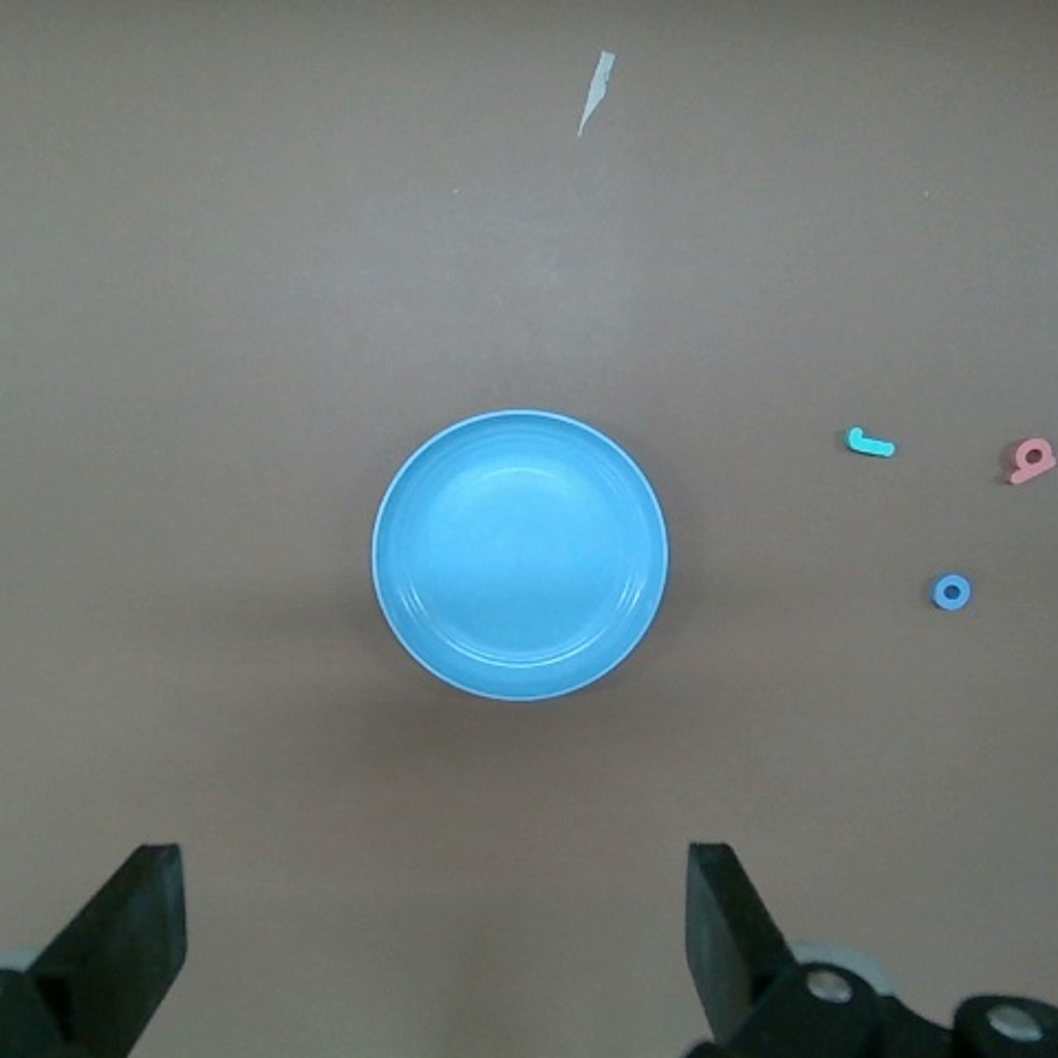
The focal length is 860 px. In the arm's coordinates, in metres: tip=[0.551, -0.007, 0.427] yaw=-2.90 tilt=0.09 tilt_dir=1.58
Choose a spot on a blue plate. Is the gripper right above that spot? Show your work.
Blue plate: pixel (523, 556)
Spot straight below the gripper: (490, 517)
Error right in the picture ≈ 0.022 m
Error up in the picture ≈ -0.027 m
Picture right, in the arm's axes = (cos(yaw), sin(yaw)) = (cos(-2.90), sin(-2.90)) = (-0.971, -0.239)
Picture up, in the arm's axes = (-sin(yaw), cos(yaw)) = (0.239, -0.971)
Move = error right × picture right + error up × picture up = 0.022 × (-0.971, -0.239) + (-0.027) × (0.239, -0.971) = (-0.028, 0.021) m
New position = tip + move = (0.551, -0.007) + (-0.028, 0.021) = (0.523, 0.014) m
Distance to move = √((-0.028)² + 0.021²) = 0.035 m
Lined up (within 0.02 m)? 0.035 ≥ 0.02, so no
